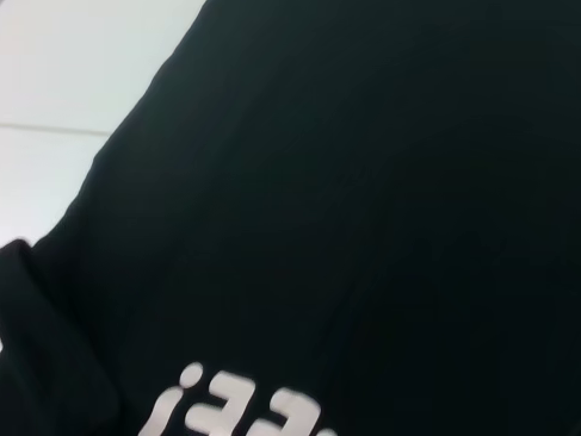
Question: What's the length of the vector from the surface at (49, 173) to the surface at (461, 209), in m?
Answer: 0.347 meters

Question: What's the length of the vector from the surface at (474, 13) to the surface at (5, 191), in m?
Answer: 0.390 meters

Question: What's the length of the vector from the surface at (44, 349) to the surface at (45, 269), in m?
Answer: 0.065 meters

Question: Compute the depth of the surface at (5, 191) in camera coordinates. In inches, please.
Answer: 23.7 inches

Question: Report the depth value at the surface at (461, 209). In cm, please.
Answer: 39.3 centimeters

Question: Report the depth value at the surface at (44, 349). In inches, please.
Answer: 18.1 inches

